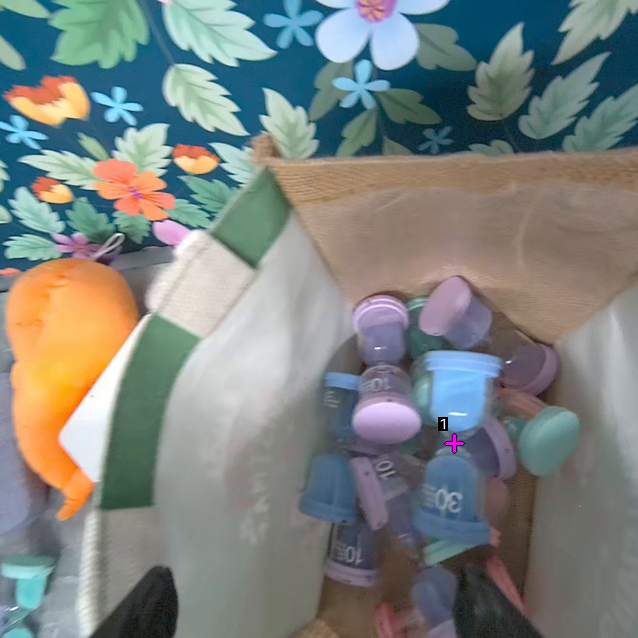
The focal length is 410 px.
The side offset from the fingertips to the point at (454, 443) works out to ten centimetres right.
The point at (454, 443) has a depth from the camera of twenty-six centimetres.
